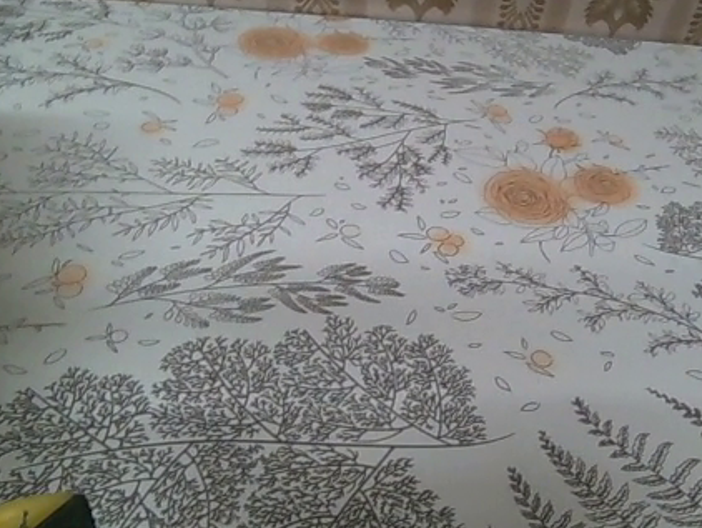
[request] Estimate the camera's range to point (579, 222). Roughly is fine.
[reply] 11 inches
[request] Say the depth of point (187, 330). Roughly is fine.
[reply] 9 inches
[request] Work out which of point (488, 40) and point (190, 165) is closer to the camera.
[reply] point (190, 165)
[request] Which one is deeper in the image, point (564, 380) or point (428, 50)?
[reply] point (428, 50)
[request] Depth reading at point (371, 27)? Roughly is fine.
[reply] 16 inches
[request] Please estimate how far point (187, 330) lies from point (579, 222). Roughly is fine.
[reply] 7 inches
